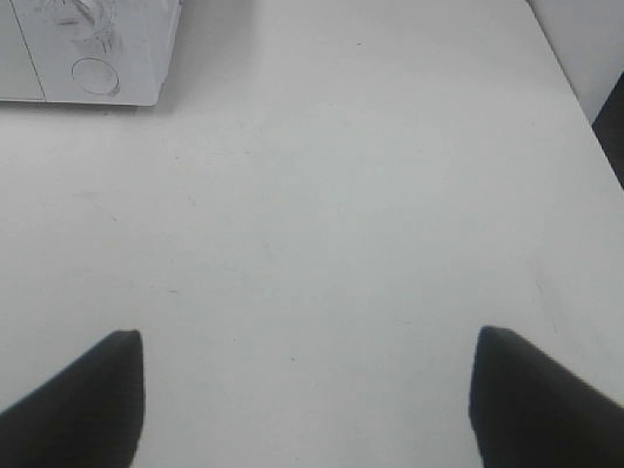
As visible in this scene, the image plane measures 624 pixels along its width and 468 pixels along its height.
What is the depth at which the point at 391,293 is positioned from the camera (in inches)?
16.63

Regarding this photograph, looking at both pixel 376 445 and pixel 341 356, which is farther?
pixel 341 356

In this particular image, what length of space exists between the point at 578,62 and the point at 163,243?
437 mm

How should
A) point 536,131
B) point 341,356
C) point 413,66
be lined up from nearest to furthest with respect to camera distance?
point 341,356 → point 536,131 → point 413,66

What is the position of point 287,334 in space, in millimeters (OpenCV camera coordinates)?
(-17, 68, 397)

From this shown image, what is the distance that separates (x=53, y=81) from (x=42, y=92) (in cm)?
1.6

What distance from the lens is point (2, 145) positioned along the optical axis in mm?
488

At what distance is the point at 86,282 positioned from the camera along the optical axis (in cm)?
41.2

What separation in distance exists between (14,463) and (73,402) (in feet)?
0.052

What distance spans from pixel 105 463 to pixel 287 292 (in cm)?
31.8

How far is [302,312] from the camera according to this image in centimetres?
40.8

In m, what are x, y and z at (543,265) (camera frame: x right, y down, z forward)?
(0.175, 0.023, 0.448)

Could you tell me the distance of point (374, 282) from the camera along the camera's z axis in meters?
0.427

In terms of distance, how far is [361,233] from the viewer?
45.4 centimetres

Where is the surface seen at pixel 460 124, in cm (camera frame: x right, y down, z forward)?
(13.7, -10.2, 54.5)

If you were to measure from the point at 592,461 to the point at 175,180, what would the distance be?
0.430 meters

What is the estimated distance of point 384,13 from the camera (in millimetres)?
651

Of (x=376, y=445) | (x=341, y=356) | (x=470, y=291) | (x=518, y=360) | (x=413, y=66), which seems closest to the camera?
(x=518, y=360)

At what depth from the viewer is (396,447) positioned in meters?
0.356

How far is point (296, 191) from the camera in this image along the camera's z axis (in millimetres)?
477

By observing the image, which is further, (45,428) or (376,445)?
(376,445)

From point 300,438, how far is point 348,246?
14.8 centimetres

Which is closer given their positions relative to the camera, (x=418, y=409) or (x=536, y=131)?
(x=418, y=409)
